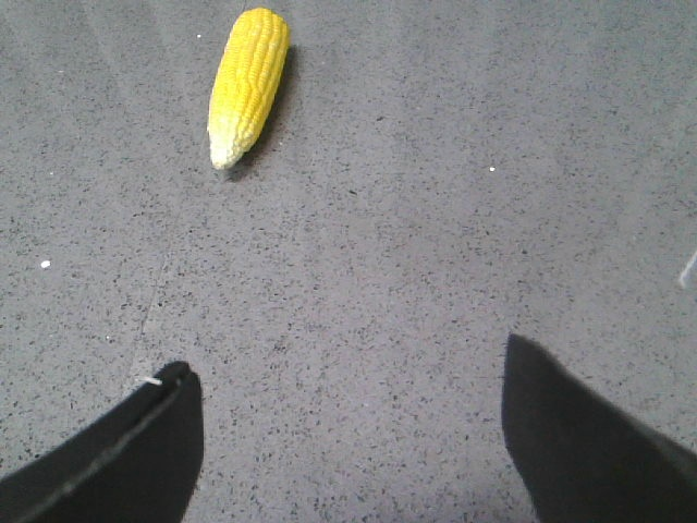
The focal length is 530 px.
Give the depth of the spot at pixel (347, 206) relative to the camera.
Options: 8 inches | 15 inches
15 inches
Give the depth of the spot at pixel (558, 95) relative to the camera.
Options: 12 inches | 18 inches
18 inches
Give the depth of the spot at pixel (677, 60) relative to the camera.
Options: 35 inches | 119 inches | 65 inches | 19 inches
19 inches
Give the depth of the spot at pixel (34, 319) relative to the camera.
Options: 51 inches | 26 inches | 13 inches
13 inches
